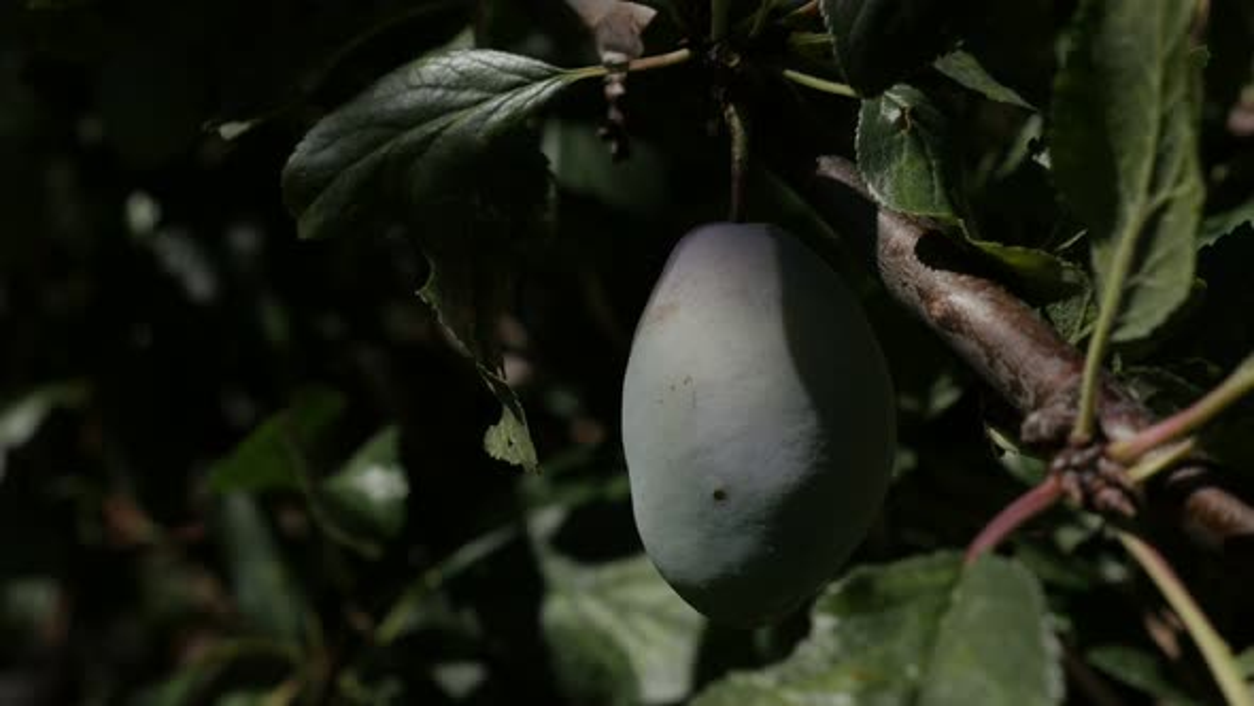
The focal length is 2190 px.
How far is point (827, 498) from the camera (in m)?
0.25
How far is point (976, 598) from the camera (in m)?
0.25
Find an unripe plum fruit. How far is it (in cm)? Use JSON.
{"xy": [755, 424], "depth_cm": 25.3}
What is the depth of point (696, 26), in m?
0.29
